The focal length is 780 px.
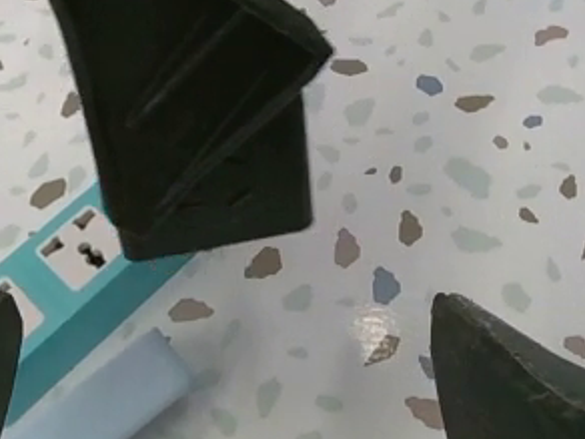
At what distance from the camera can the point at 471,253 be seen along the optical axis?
354mm

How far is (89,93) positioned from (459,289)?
20.8 centimetres

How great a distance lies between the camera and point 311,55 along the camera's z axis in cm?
18.3

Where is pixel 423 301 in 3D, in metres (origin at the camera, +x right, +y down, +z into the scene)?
(0.057, 0.035, 0.344)

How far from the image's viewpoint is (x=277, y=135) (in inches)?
8.44

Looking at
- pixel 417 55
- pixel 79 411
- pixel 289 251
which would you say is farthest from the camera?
pixel 417 55

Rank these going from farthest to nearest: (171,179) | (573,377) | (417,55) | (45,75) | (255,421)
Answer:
1. (45,75)
2. (417,55)
3. (255,421)
4. (171,179)
5. (573,377)

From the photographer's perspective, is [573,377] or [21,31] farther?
[21,31]

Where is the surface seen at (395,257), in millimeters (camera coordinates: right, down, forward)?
(46, 17, 359)

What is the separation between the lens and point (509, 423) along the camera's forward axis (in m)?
0.104

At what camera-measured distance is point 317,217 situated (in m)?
0.377

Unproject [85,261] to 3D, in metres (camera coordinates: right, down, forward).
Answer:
(-0.092, 0.018, 0.344)

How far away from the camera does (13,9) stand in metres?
0.498

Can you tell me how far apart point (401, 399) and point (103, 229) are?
150mm

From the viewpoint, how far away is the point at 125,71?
187 millimetres

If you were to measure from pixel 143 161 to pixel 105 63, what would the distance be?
0.100 feet

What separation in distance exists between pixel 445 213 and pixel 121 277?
0.151 meters

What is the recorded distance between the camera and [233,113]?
199mm

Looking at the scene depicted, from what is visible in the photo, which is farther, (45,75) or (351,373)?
(45,75)

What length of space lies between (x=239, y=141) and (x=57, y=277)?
0.172 meters

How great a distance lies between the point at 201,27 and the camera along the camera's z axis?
183mm

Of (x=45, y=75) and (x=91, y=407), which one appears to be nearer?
(x=91, y=407)

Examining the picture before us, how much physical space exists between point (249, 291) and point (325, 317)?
3.8 cm
